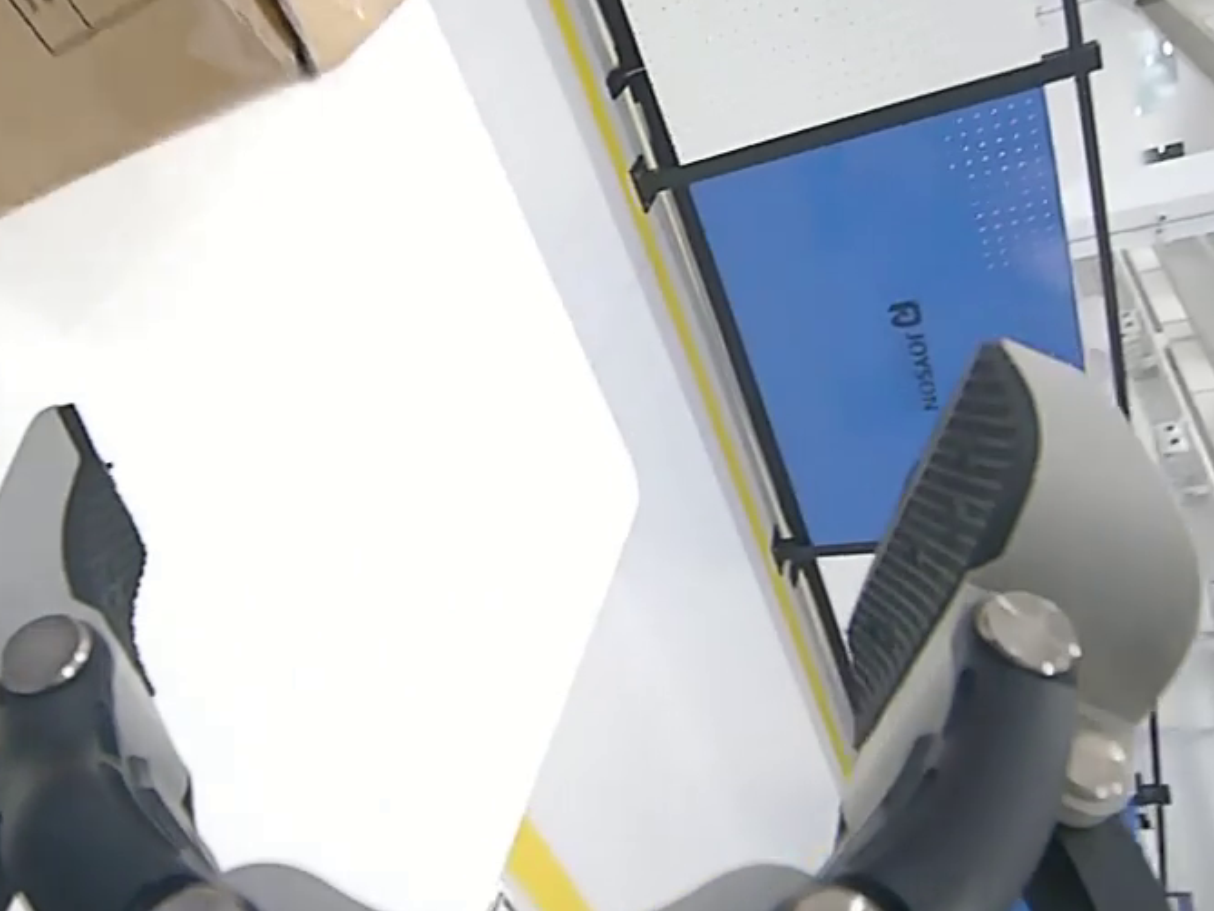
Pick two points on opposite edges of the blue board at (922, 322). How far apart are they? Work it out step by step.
Real size ≈ 95.8 cm
Opposite edges: (754, 370), (1072, 280)
Apparent size = √((1072 - 754)² + (370 - 280)²) = 330 px
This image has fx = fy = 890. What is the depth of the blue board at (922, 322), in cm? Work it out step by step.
Distance = focal length · real size / apparent size = 890 · 95.8 / 330 = 258.4 cm
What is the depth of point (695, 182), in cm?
261.3
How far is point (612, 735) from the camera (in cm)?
187.8
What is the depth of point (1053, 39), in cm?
207.4
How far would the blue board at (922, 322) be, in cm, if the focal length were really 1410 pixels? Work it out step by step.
Distance = focal length · real size / apparent size = 1410 · 95.8 / 330 = 409.3 cm
